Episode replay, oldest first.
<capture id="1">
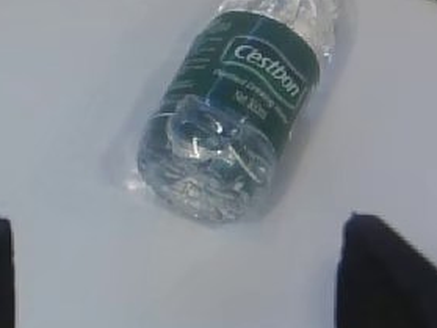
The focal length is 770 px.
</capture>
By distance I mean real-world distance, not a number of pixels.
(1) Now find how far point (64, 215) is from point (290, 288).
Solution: 110 mm
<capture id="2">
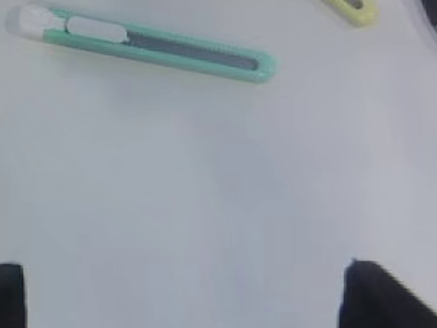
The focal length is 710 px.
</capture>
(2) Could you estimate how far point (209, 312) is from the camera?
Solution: 340 mm
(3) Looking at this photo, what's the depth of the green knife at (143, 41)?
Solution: 344 mm
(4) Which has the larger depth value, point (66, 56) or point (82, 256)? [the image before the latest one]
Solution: point (66, 56)
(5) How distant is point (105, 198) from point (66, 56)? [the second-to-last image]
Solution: 91 mm
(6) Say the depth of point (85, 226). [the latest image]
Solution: 331 mm
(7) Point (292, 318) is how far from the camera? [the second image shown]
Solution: 350 mm
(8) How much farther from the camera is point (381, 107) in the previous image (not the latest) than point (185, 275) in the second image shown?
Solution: 61 mm
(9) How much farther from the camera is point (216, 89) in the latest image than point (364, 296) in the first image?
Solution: 249 mm
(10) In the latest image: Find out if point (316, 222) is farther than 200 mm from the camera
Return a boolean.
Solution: true
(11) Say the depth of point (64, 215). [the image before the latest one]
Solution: 372 mm
